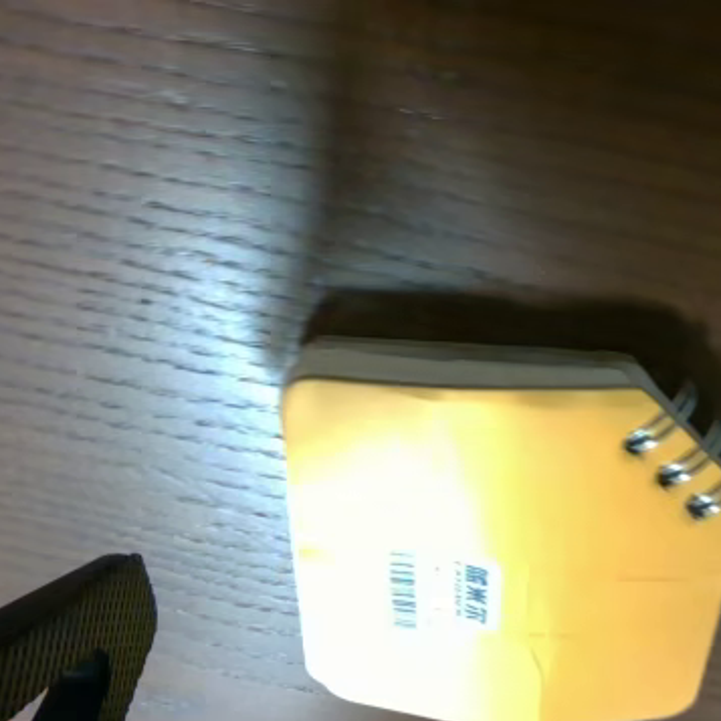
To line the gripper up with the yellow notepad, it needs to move 10 mm to the right.
